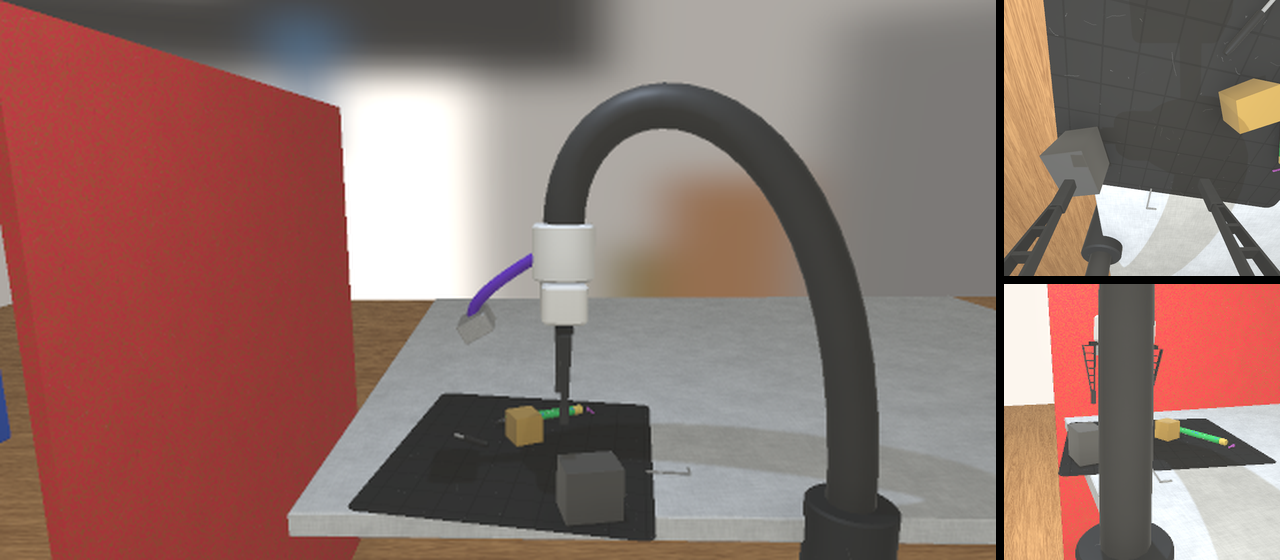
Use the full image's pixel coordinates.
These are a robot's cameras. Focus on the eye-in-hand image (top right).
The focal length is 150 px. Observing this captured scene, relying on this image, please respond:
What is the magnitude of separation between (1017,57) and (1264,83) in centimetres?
112.6

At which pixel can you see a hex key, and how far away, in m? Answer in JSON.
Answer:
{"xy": [1148, 201], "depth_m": 0.266}

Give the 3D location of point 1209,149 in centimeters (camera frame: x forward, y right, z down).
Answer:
(21.4, 9.6, 1.6)

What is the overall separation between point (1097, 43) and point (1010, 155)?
55.18 inches

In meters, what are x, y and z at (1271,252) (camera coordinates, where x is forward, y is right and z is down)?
(0.352, 0.306, 0.271)

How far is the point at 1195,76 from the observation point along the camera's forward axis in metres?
0.17

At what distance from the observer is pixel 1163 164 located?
0.23m

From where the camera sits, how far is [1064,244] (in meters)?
1.77

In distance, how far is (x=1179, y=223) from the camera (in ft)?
0.99

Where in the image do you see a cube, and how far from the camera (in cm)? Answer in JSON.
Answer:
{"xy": [1251, 105], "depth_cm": 14.4}

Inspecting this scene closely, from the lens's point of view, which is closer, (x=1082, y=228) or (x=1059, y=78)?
(x=1059, y=78)

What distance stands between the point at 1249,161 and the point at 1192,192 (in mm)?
101

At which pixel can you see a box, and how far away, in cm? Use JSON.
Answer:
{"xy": [1078, 160], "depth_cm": 15.3}

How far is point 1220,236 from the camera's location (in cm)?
32.2

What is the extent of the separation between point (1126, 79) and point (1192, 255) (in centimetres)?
42.5

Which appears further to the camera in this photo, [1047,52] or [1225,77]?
[1047,52]

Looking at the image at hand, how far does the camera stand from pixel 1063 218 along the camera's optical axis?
153.0 cm

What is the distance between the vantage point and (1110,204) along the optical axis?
277mm

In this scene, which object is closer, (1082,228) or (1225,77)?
(1225,77)

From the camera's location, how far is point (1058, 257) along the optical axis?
6.343 feet
